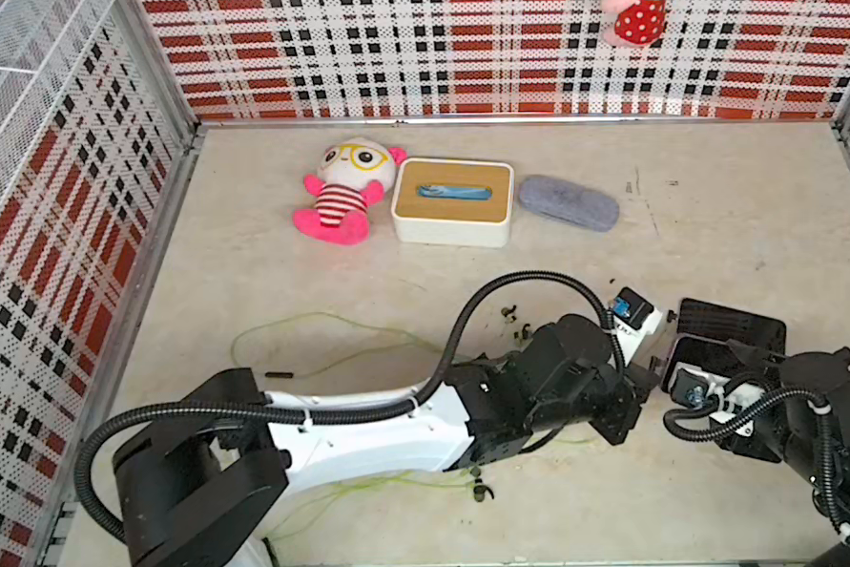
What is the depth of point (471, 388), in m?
0.619
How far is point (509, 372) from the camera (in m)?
0.637
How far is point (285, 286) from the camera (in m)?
1.035
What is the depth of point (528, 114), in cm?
128.7
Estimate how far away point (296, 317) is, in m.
1.003
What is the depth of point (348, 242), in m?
1.059
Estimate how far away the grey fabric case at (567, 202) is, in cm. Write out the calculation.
Endpoints: (516, 189), (618, 214)
Real size ~ 16.3 cm
Size in the image = sqrt((618 - 516)**2 + (214 - 189)**2) = 105 px
Focal length ~ 700 px
Depth = focal length * real size / size in the image = 700 * 16.3 / 105 = 108.7 cm
